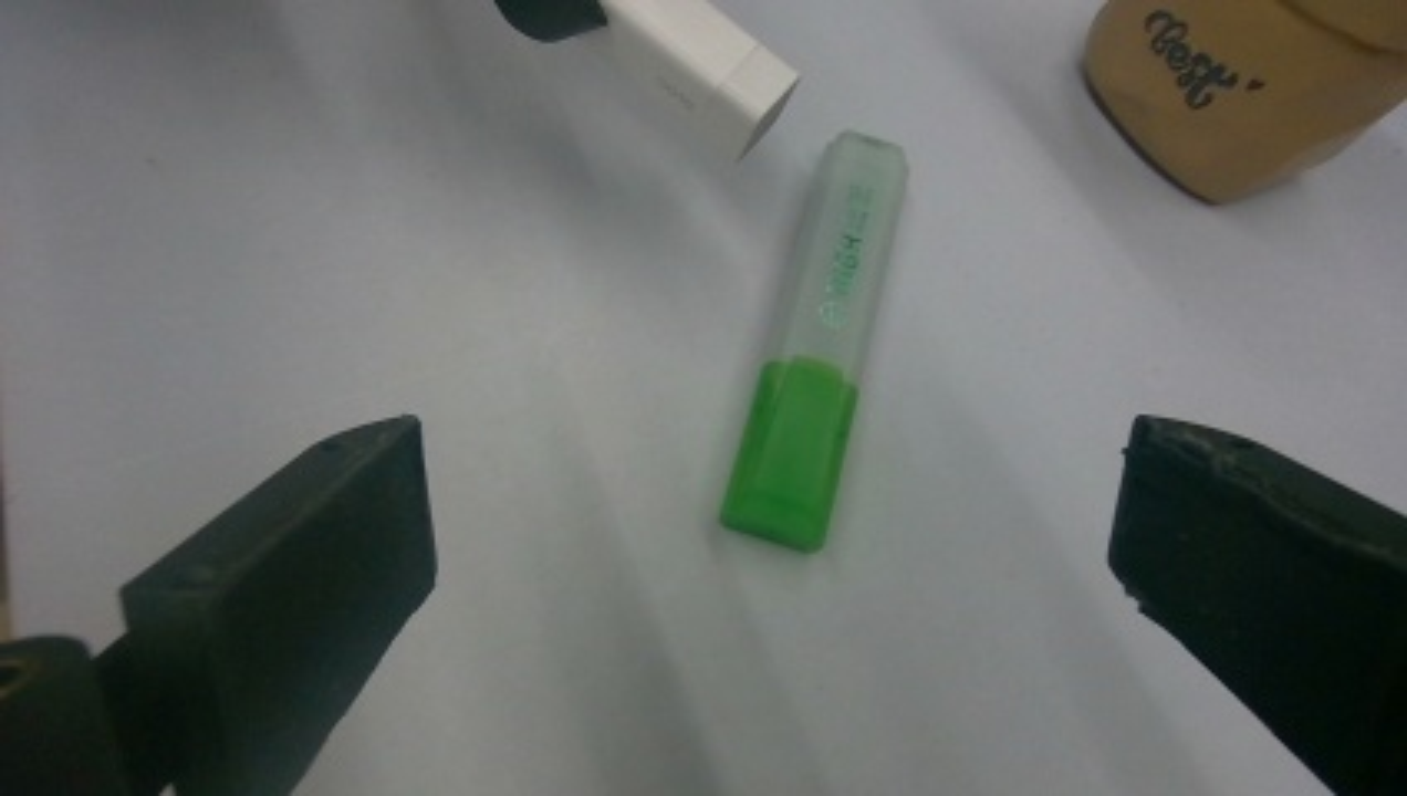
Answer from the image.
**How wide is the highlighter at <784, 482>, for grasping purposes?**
The breadth of the highlighter at <784, 482> is about 2.1cm.

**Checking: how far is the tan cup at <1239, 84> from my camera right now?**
The tan cup at <1239, 84> sits 19.8cm from the camera.

